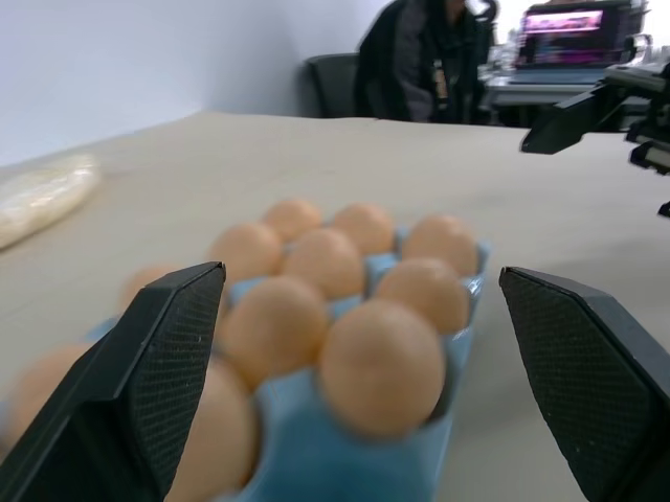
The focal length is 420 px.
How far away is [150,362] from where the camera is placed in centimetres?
6.4

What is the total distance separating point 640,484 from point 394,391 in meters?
0.072

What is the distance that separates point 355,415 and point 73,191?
1.267 ft

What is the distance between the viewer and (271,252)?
0.210m

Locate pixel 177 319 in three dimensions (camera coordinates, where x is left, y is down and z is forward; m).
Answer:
(0.028, 0.012, 0.074)

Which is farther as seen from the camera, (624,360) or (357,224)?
(357,224)

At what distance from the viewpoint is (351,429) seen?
12.7cm

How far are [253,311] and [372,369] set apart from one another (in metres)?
0.050

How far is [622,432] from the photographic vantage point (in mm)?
63

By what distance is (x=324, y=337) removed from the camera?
0.152 meters

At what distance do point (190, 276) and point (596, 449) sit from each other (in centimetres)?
8.1

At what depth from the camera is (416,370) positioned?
0.129 m

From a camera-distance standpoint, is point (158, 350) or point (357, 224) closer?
point (158, 350)

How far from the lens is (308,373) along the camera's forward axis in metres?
0.141

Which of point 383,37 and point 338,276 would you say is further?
point 383,37

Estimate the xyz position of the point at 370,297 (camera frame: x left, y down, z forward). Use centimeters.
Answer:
(-1.6, 2.1, 19.4)

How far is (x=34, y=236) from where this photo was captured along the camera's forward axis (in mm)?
368

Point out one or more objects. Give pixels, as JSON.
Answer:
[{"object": "person", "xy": [434, 58]}]
